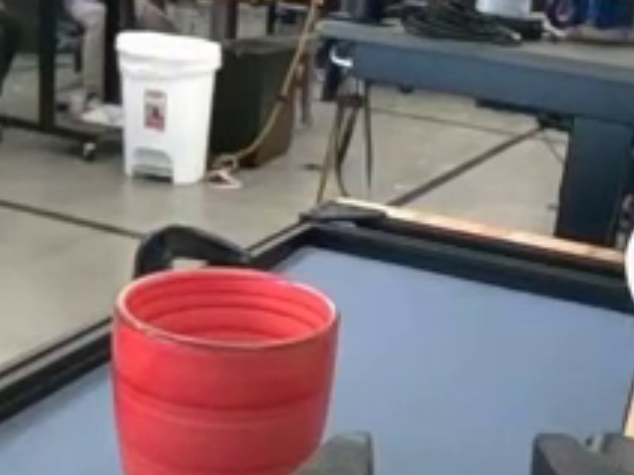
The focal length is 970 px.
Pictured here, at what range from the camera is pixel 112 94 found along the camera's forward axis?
424.4 cm

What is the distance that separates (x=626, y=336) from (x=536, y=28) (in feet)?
2.303

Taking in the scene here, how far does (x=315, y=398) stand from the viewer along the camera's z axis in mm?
383

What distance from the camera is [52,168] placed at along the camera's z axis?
151.02 inches

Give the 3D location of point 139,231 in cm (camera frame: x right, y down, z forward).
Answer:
(-57.2, -1.5, 318.9)

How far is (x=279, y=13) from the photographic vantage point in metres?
4.587

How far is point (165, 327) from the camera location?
405 millimetres

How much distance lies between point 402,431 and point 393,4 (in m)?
0.865

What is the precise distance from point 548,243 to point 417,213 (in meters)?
0.119

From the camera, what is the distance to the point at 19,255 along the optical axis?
2911mm

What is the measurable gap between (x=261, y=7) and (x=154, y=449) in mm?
4329

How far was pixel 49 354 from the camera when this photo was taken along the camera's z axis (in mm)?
535

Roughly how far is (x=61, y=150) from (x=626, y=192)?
339.0cm

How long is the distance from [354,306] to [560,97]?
519 mm

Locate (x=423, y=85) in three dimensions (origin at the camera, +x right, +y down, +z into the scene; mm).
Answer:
(129, -181, 1170)

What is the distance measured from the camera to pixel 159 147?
12.134 ft

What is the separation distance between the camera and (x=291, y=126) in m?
4.332

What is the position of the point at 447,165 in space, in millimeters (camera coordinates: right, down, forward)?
(520, -279, 3846)
